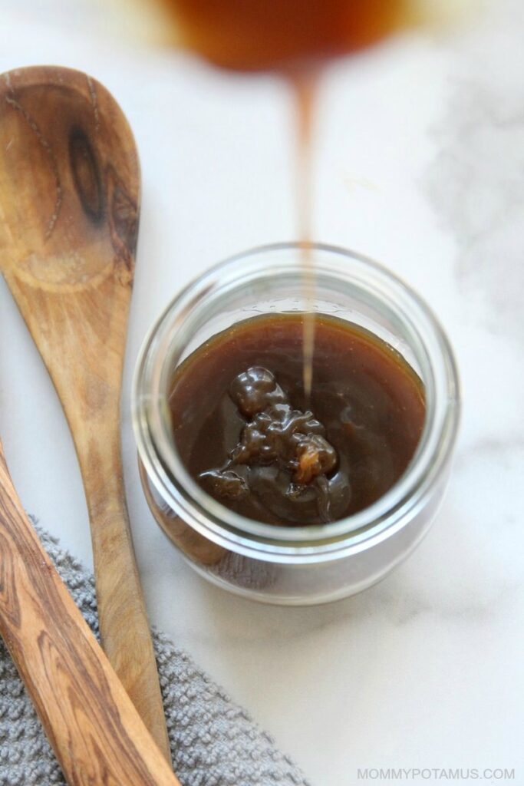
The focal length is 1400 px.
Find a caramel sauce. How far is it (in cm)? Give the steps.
Pixel: (291, 428)
Endpoints: (171, 414), (423, 421)
Size in pixels = √((423 - 171)² + (421 - 414)²) = 252 px
Actual size ≈ 6.0 cm
Distance from the camera = focal length × actual size / size in pixels = 1400 × 6.0 / 252 = 33.3 cm
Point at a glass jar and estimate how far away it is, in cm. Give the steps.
Pixel: (304, 546)
Endpoints: (286, 602), (301, 250)
Size in pixels = √((301 - 286)² + (602 - 250)²) = 352 px
Actual size ≈ 8.2 cm
Distance from the camera = focal length × actual size / size in pixels = 1400 × 8.2 / 352 = 32.6 cm
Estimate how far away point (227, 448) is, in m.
0.332
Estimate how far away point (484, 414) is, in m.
0.378
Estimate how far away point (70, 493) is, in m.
0.373
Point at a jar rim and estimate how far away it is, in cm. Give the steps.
Pixel: (294, 534)
Endpoints: (136, 433), (457, 400)
Size in pixels = √((457 - 136)² + (433 - 400)²) = 323 px
Actual size ≈ 7.3 cm
Distance from the camera = focal length × actual size / size in pixels = 1400 × 7.3 / 323 = 31.6 cm
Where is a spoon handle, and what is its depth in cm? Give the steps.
Pixel: (120, 573)
Endpoints: (103, 410), (169, 761)
Size in pixels = √((169 - 103)² + (761 - 410)²) = 357 px
Actual size ≈ 9.1 cm
Distance from the camera = focal length × actual size / size in pixels = 1400 × 9.1 / 357 = 35.7 cm
